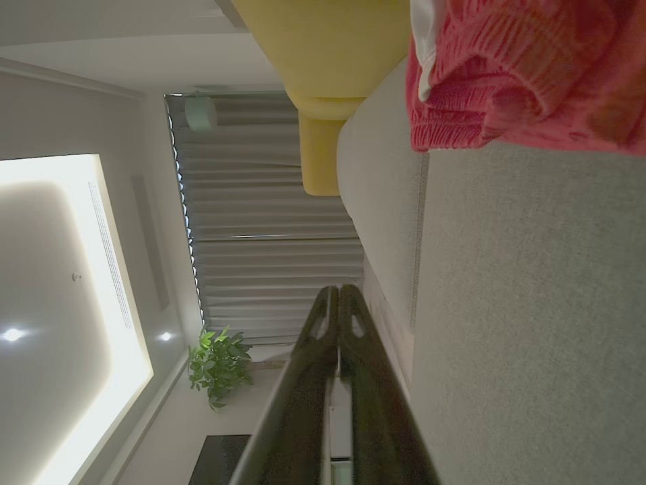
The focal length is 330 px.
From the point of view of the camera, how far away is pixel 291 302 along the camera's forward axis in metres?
4.074

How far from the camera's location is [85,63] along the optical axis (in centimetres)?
210.6

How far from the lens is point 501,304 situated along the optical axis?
20.8 centimetres

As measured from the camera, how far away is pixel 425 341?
36.5 centimetres

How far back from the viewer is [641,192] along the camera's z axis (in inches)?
4.71

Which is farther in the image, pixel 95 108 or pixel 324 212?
pixel 324 212

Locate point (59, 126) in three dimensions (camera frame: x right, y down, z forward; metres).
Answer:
(-1.885, -0.826, 2.459)

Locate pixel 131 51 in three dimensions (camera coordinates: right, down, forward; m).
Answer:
(-1.037, -1.033, 1.887)

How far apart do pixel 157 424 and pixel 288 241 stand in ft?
7.324

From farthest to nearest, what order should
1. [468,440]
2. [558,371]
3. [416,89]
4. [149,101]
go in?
1. [149,101]
2. [468,440]
3. [416,89]
4. [558,371]

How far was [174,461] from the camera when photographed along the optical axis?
8.637 ft

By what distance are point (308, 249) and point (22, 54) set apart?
2750 mm

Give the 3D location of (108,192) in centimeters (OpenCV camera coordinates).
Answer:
(-176.0, -40.8, 280.2)

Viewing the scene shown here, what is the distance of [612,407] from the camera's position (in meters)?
0.127

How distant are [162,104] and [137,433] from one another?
10.253ft

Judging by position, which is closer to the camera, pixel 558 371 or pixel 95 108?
pixel 558 371

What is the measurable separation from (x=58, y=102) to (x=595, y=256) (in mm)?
3232

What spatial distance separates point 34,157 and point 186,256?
5.975 ft

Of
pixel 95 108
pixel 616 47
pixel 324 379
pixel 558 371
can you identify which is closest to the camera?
pixel 324 379

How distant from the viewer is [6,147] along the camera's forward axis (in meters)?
2.034

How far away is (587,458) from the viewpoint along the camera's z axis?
13.7 cm

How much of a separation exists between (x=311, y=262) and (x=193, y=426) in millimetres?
2055

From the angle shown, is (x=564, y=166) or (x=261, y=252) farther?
(x=261, y=252)
